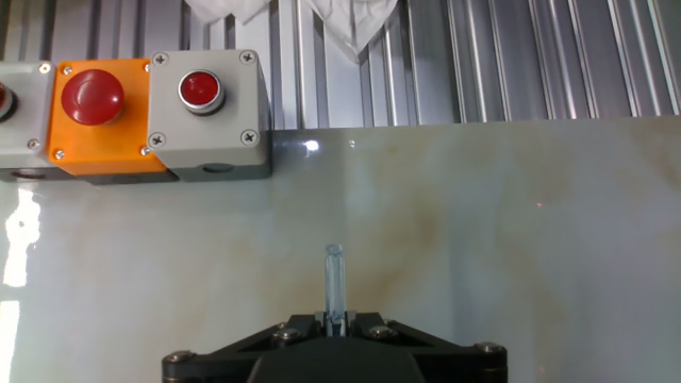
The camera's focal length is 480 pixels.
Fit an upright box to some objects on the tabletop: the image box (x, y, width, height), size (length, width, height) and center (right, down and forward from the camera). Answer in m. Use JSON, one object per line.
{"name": "orange push button box", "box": [48, 59, 129, 124], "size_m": [0.081, 0.076, 0.088], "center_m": [-0.165, -0.050, 0.363]}

